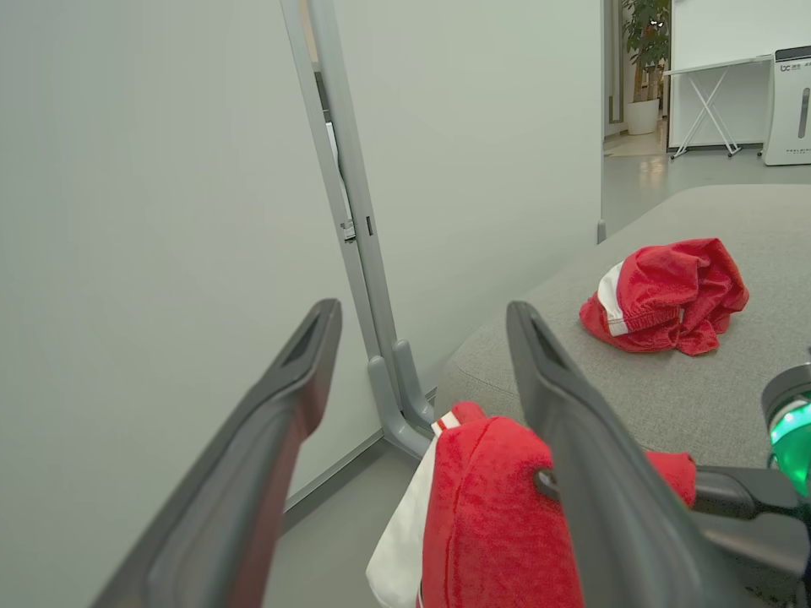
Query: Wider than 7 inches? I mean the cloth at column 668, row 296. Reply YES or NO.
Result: NO
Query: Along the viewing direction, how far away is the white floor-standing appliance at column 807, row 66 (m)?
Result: That's 2.433 metres.
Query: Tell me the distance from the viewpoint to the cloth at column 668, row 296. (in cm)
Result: Its depth is about 41.7 centimetres.
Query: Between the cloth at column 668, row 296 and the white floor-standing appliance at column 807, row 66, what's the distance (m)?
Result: approx 3.306 metres
